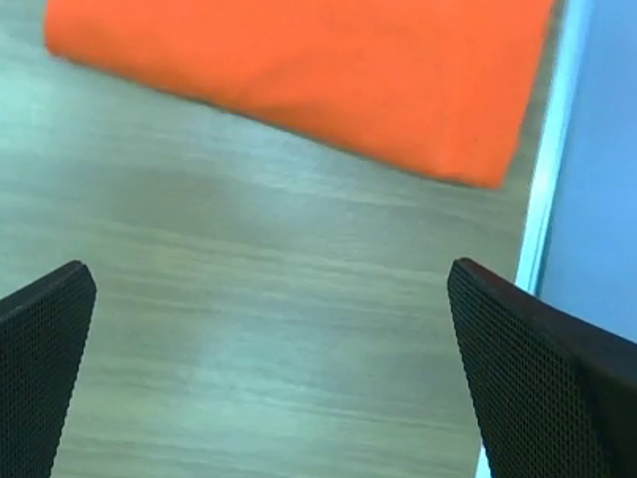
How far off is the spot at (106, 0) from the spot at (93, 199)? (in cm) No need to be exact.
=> ~10 cm
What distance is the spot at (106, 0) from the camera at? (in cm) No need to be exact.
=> ~27 cm
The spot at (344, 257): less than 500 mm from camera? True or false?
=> true
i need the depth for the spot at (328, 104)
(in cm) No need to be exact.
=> ~29 cm
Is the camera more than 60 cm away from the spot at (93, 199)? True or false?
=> false
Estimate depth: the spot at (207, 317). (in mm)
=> ~321 mm
